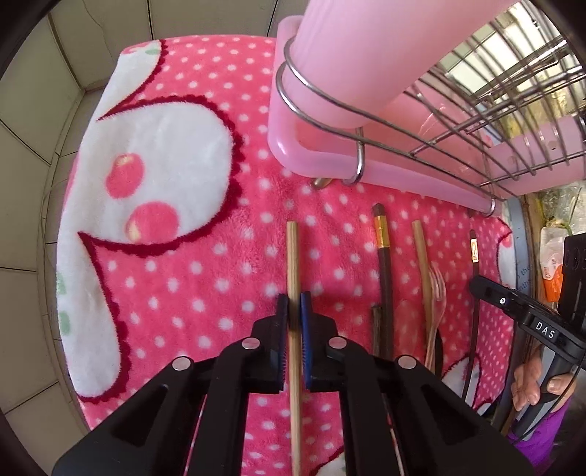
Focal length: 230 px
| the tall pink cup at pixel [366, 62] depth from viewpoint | 6.3 cm. |
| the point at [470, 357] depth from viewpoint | 16.8 cm. |
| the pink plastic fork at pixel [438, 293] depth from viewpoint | 14.8 cm. |
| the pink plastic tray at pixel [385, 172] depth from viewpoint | 12.3 cm. |
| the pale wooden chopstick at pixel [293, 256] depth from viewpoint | 12.7 cm. |
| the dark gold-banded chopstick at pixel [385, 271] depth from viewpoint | 14.3 cm. |
